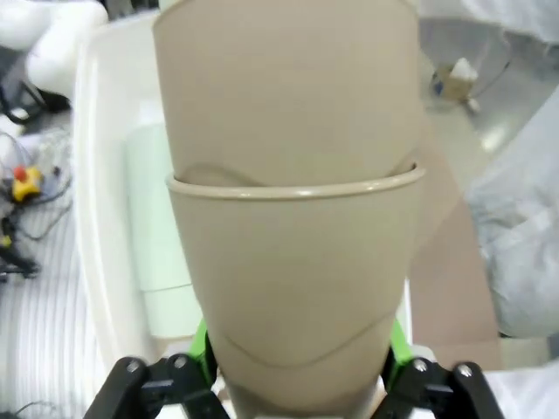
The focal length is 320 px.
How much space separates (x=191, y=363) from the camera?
8.9 cm

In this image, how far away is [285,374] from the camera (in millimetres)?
81

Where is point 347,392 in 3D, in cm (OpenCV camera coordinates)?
(2.2, 5.5, 8.8)

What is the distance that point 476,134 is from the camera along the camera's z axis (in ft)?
6.063

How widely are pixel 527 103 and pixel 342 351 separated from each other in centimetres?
326.4

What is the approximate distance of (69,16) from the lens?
0.423 metres

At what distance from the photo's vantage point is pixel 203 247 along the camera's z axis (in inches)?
2.69

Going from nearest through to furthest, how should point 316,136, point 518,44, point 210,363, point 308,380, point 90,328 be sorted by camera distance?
point 316,136 → point 308,380 → point 210,363 → point 90,328 → point 518,44

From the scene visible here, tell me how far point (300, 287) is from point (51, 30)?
68.5 centimetres

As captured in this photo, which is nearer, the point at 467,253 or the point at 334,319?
the point at 334,319

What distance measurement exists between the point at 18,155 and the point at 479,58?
275.7 cm

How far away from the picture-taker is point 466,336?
426 mm

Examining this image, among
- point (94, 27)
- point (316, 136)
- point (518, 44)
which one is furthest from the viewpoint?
point (518, 44)

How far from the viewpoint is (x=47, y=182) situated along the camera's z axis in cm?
69.9

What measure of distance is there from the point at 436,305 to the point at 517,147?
0.325m

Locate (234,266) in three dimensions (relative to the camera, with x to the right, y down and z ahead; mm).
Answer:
(-10, 10, 66)

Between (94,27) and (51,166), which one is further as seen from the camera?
(51,166)

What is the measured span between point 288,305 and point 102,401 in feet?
0.199

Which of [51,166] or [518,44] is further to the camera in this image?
[518,44]

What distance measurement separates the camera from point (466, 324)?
1.429 feet

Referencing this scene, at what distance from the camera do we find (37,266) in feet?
1.971

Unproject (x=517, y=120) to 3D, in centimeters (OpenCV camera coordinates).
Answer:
(198.6, -83.5, 197.1)

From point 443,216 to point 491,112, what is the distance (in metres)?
2.179
